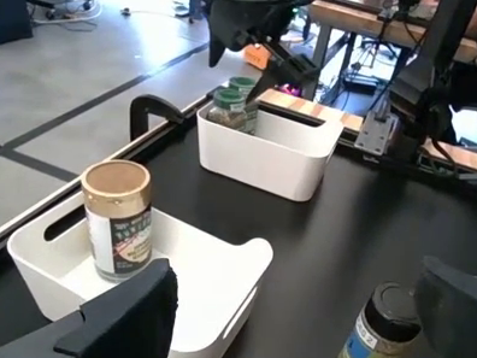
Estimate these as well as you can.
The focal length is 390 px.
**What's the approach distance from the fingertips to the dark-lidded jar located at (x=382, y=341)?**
0.151 meters

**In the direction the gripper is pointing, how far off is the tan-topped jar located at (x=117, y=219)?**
0.222 meters

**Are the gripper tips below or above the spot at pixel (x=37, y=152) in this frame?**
Below

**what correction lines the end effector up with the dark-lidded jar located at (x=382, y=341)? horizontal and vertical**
0.084 meters right, 0.141 meters down

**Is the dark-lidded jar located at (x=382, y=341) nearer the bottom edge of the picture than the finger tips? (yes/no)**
Yes

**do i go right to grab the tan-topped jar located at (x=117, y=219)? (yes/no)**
No

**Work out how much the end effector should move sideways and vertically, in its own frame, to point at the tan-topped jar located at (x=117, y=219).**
0.136 meters left, 0.069 meters down

